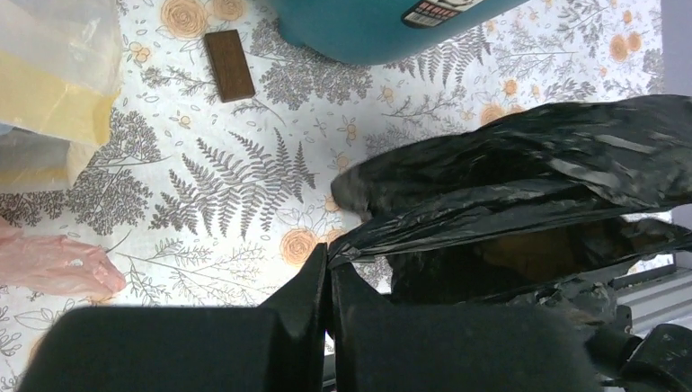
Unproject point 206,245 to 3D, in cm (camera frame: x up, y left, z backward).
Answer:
(-4.5, 12.7, -34.7)

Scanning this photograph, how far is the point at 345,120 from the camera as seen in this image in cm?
40.4

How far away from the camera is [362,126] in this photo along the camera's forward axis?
41.3 cm

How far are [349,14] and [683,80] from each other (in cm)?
68.6

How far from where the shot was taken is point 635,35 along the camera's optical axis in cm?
60.5

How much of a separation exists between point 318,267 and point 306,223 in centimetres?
27.4

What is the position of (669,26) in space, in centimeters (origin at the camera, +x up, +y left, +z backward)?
(27.9, -53.3, -64.5)

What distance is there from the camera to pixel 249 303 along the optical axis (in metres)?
0.36

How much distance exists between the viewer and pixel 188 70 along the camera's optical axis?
341 millimetres

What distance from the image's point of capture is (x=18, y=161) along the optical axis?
275mm

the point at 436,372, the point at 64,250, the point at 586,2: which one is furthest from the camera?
the point at 586,2

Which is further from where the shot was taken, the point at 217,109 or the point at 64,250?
the point at 217,109

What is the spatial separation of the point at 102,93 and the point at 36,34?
3.4cm

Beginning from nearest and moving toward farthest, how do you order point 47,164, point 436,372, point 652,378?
point 436,372, point 47,164, point 652,378

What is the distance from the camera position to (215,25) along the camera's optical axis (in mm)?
351

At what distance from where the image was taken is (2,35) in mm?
135

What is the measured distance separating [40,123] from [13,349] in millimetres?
237

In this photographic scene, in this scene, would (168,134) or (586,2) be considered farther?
(586,2)

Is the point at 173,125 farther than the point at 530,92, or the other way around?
the point at 530,92

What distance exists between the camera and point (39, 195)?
0.971ft

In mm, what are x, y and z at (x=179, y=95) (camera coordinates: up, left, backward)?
(89, 148, -338)

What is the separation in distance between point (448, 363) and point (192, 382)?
20 mm

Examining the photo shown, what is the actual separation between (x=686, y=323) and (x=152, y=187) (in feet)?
2.76
